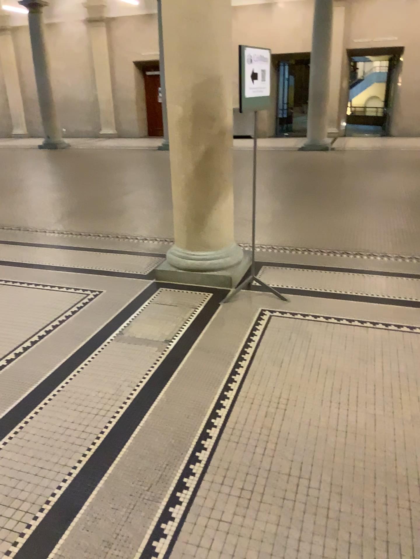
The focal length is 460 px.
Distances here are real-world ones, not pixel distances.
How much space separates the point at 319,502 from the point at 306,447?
0.31 meters

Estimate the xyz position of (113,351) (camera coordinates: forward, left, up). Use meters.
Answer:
(3.02, 0.62, -0.51)

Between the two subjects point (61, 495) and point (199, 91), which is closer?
point (61, 495)

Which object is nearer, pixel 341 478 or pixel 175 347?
pixel 341 478

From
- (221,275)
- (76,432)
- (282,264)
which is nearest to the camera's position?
(76,432)

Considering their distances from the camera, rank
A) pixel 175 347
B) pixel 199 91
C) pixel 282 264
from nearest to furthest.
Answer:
pixel 175 347, pixel 199 91, pixel 282 264

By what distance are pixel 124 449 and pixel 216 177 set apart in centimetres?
236

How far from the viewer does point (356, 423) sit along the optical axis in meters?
2.30

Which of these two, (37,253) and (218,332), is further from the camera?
(37,253)

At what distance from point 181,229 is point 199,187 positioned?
0.39 m

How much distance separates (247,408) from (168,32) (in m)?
2.69

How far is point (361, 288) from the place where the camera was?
12.4 feet

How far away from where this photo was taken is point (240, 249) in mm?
4648

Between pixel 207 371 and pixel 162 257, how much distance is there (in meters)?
2.00

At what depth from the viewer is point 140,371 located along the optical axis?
2.79m

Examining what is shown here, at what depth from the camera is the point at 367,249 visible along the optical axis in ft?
14.9

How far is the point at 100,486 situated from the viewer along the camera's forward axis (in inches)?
77.4

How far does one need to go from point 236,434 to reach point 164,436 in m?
0.35

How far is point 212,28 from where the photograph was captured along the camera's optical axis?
3.45 metres

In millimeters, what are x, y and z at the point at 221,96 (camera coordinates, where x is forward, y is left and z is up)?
(3637, -93, 1394)

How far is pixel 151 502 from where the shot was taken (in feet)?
6.19

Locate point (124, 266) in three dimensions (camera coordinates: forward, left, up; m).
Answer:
(4.44, 0.81, 0.07)

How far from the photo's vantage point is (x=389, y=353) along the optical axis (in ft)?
9.41
